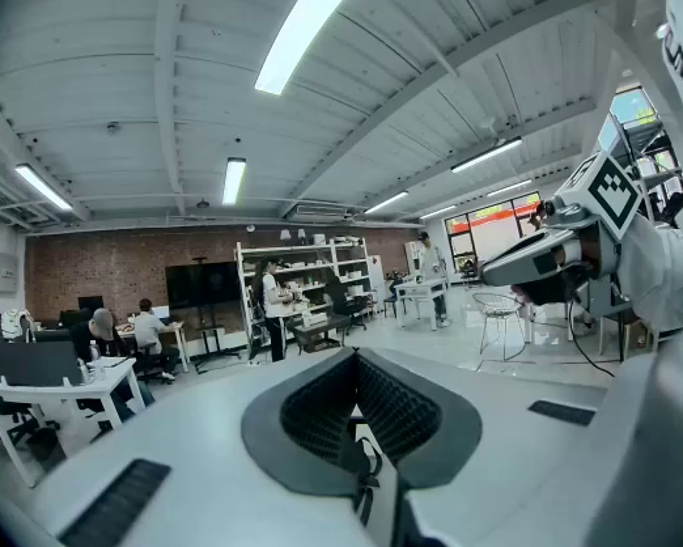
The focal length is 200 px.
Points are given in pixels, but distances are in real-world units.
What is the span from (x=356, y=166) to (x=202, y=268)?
3.120m

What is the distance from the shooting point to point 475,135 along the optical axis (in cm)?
215.1

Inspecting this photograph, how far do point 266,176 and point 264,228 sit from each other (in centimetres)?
158.7

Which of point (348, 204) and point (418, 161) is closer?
point (418, 161)

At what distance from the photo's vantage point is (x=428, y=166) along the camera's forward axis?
10.334 ft

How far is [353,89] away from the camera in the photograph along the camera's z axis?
1397 mm

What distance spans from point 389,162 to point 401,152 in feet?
1.040

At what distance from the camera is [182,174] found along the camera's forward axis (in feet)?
7.159

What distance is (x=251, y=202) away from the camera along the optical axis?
11.967 ft

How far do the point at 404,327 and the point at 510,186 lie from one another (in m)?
4.601

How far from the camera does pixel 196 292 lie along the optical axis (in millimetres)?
2979

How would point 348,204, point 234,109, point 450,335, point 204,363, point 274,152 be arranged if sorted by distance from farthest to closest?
point 348,204, point 204,363, point 450,335, point 274,152, point 234,109

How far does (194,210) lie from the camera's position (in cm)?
328.5

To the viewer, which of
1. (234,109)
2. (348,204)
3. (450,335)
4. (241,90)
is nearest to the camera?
(241,90)

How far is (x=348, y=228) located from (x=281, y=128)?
350.2 cm

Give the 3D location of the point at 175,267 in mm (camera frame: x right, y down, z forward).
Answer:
(-2733, -32, 2780)

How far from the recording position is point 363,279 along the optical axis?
16.349 ft

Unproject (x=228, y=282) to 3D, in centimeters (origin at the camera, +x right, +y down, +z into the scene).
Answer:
(-200.6, 18.1, 330.2)

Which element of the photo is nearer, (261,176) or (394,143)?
(394,143)

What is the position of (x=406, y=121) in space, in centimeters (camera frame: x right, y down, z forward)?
(76.6, -184.6, 189.6)

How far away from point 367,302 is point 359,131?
11.632 ft

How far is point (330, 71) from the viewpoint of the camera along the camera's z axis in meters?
1.161

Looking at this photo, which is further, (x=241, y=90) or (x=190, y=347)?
(x=190, y=347)
